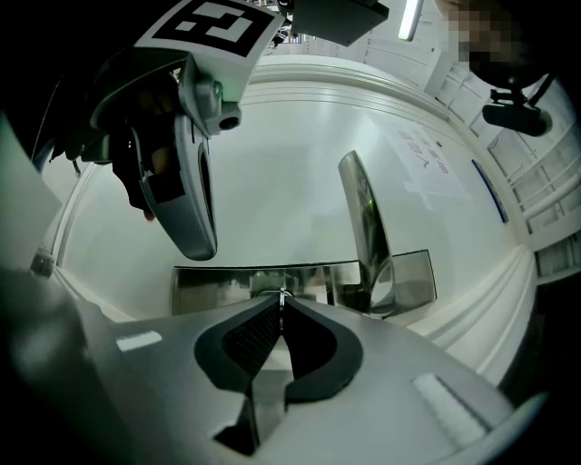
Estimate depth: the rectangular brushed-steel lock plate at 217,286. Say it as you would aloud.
thirteen centimetres
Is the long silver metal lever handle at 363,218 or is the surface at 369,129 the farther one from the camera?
the surface at 369,129
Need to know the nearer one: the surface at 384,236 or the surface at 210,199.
the surface at 384,236
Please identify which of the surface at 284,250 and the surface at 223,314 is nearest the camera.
the surface at 223,314
